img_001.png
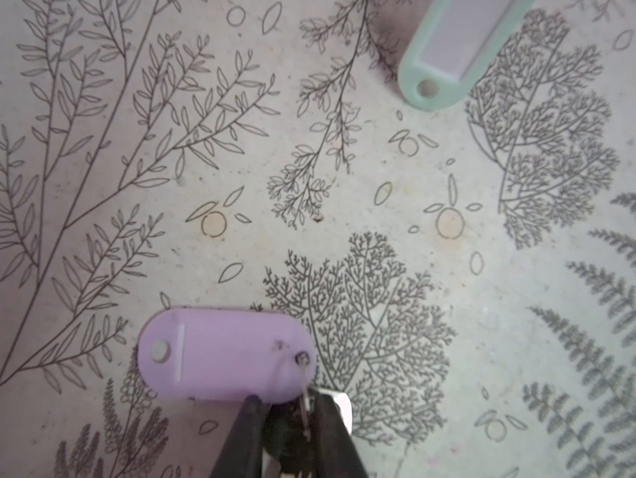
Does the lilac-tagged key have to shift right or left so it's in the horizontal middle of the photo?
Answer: Right
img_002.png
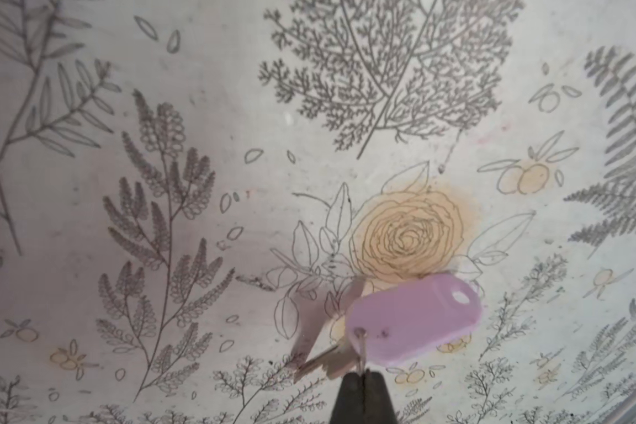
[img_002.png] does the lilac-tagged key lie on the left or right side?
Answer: Right
